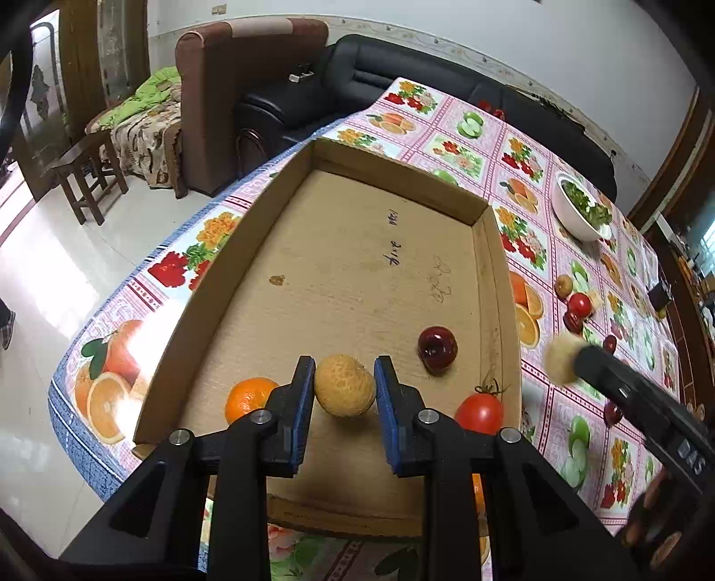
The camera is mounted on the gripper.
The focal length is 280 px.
How far into the scene is pixel (297,312), counting from the camera? -> approx. 0.183 meters
For this image, is the camera closer to pixel (379,529) or not, when compared with pixel (494,123)? -> yes
What distance is pixel (525,172) from the camera at? -> approx. 0.393 meters
How far are pixel (513,438) and pixel (379,529) from each other? -> approx. 0.092 meters
